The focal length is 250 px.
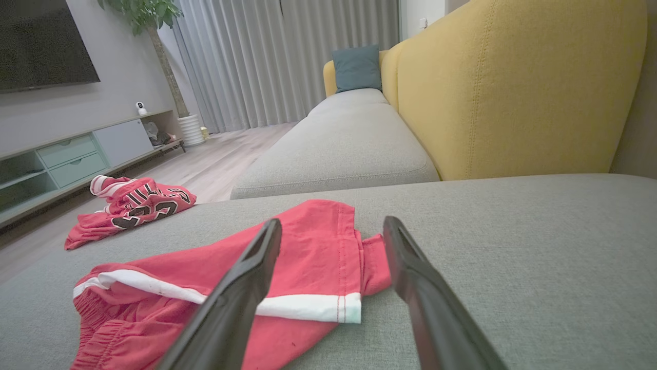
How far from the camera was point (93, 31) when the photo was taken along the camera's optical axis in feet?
7.543

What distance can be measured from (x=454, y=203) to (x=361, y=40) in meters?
3.573

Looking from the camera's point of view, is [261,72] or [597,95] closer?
[597,95]

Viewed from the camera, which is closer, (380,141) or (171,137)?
(380,141)

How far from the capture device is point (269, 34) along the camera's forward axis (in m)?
3.282

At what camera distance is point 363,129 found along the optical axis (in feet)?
2.874

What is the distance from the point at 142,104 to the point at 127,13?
36.98 inches

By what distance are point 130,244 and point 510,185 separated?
0.592 m

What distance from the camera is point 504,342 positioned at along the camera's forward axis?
17.2cm

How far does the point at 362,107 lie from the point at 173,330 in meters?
1.372

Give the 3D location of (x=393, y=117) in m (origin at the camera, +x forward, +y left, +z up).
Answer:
(1.091, -0.281, 0.381)

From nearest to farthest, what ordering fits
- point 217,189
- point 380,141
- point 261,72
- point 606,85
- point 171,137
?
point 606,85, point 380,141, point 217,189, point 171,137, point 261,72

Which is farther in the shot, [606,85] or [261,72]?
[261,72]

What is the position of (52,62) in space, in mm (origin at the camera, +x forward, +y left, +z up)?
(1889, 2224, 1148)

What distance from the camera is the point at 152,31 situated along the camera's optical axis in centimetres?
278.1

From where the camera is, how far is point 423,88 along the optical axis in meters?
0.781

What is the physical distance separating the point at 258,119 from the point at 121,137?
191.5 cm

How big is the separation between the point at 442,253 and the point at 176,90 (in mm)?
3814

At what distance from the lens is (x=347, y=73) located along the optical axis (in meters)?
2.512

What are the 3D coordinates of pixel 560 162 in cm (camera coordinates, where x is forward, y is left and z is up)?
(47.4, -44.7, 8.3)

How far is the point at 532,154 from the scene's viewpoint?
0.475 metres

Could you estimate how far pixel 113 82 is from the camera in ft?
8.186

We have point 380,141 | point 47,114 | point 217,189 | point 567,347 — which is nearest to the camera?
point 567,347
